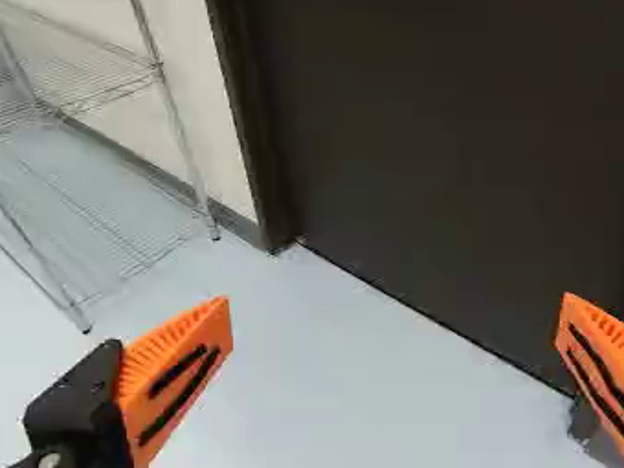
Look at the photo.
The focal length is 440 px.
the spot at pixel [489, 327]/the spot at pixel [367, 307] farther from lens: the spot at pixel [367, 307]
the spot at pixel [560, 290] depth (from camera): 80 cm
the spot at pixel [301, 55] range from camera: 91 cm
